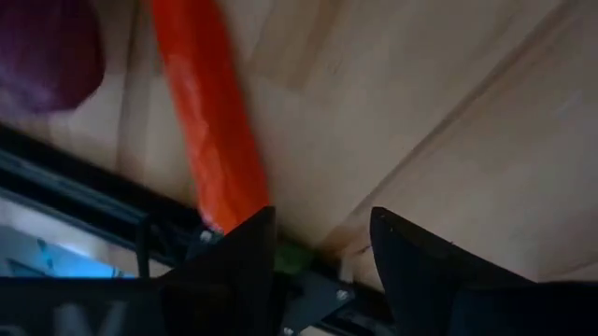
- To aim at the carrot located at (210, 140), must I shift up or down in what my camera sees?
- Up.
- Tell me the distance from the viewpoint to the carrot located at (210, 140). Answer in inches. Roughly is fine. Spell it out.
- Six inches.
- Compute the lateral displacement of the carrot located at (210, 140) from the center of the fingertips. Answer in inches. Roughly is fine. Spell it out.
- Two inches to the left.
